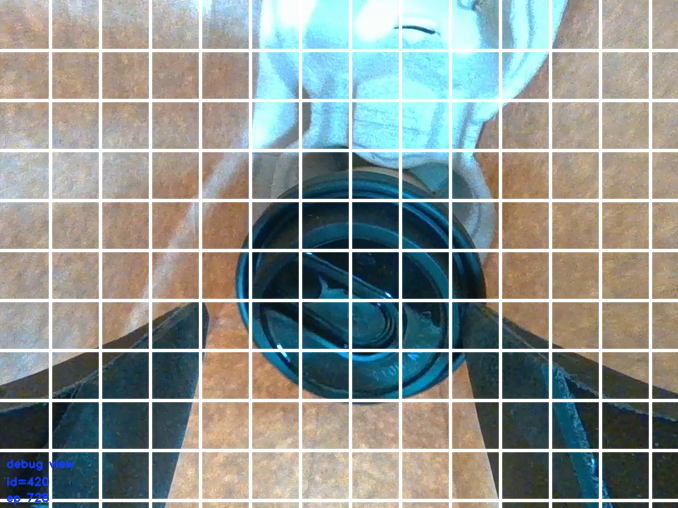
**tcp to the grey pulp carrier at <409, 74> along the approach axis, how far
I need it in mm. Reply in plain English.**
The approach depth from the fingertips to the grey pulp carrier at <409, 74> is about 133mm.

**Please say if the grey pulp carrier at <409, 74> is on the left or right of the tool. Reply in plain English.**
With the gripper as reference, the grey pulp carrier at <409, 74> sits to the right.

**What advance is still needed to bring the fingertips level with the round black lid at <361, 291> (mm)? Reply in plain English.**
Along where the gripper points, the separation between its tips and the round black lid at <361, 291> is 6mm.

